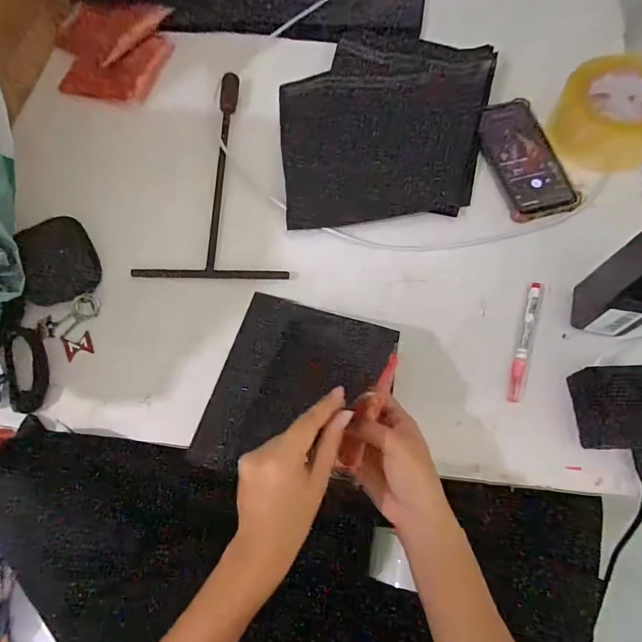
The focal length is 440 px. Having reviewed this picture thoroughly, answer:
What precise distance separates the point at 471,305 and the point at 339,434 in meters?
0.261

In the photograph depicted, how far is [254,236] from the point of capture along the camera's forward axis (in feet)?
1.747

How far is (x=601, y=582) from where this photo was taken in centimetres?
46.2

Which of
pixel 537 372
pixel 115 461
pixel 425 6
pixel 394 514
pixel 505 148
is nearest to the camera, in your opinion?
pixel 394 514

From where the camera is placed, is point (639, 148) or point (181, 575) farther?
point (639, 148)

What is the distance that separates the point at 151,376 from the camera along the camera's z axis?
1.503 feet

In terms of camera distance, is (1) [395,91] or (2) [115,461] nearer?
(2) [115,461]

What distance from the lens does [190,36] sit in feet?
2.143

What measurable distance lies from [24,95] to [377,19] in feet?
1.632

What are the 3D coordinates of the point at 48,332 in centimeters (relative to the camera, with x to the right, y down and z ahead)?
(-30.2, 1.5, 46.4)

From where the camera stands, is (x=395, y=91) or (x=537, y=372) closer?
(x=537, y=372)

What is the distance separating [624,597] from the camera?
0.577 metres

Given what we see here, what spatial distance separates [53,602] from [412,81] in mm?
728

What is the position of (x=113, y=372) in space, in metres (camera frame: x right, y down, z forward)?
(-0.227, 0.058, 0.458)

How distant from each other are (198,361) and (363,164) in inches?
12.29

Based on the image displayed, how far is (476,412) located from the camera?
1.513 ft

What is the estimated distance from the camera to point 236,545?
0.999ft

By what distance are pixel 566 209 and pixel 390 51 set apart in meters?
0.320

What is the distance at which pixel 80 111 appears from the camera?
1.931 feet

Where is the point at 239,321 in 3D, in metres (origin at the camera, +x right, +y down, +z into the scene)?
(-0.093, 0.005, 0.487)

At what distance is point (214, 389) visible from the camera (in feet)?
1.471

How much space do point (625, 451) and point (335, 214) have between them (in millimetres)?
385

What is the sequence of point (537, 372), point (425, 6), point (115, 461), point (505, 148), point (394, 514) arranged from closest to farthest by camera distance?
point (394, 514)
point (115, 461)
point (537, 372)
point (505, 148)
point (425, 6)
